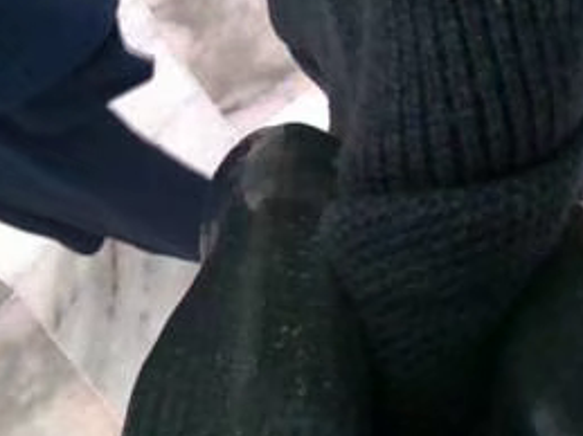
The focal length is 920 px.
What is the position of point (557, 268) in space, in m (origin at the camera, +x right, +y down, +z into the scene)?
(0.019, 0.004, 0.064)

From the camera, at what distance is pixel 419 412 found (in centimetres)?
6.7

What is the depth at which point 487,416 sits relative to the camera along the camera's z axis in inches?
2.62

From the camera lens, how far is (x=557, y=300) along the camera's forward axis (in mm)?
62

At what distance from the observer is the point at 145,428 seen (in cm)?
6.0

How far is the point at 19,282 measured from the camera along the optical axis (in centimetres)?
113.0

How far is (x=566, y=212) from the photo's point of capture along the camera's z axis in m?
0.063

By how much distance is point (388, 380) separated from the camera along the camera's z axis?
0.214 ft

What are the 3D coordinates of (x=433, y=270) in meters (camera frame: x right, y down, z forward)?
(0.009, 0.003, 0.061)

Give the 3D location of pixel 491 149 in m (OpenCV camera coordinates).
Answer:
(0.013, -0.004, 0.059)

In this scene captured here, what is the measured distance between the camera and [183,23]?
1.094m

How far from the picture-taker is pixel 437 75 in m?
0.058
